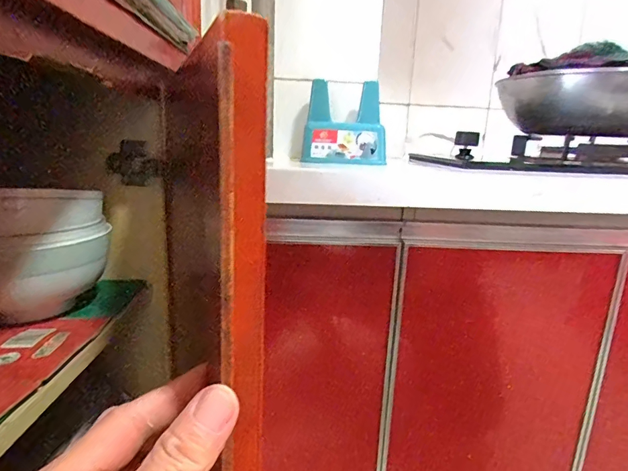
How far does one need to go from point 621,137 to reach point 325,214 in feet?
1.61

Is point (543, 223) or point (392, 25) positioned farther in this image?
point (392, 25)

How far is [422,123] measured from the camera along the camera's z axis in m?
1.01

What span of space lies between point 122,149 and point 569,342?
78.0 cm

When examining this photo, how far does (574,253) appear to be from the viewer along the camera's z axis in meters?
0.59

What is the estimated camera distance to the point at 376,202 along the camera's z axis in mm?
905

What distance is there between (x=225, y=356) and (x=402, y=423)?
31.48 inches

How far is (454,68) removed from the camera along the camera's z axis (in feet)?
3.17

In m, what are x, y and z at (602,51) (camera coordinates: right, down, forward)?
(0.454, -0.290, 0.634)

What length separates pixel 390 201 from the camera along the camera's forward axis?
0.90 meters

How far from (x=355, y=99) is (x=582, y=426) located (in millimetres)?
761

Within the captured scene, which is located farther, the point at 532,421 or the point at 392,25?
the point at 392,25

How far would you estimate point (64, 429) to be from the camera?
419 mm

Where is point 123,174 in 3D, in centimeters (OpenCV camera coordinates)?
(-21.9, -7.1, 46.3)

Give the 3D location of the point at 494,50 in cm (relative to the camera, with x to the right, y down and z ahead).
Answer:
(39.9, -40.9, 89.1)

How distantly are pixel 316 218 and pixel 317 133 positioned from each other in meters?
0.12

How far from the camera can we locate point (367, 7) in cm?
66.2

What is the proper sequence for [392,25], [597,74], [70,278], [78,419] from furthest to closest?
[392,25] > [597,74] > [78,419] > [70,278]

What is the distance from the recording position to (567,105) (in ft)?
2.05

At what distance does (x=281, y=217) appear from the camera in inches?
22.91

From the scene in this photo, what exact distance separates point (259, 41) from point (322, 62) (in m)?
0.68

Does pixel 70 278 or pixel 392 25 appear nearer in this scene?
pixel 70 278

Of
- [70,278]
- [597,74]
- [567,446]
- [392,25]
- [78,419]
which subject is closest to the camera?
[70,278]
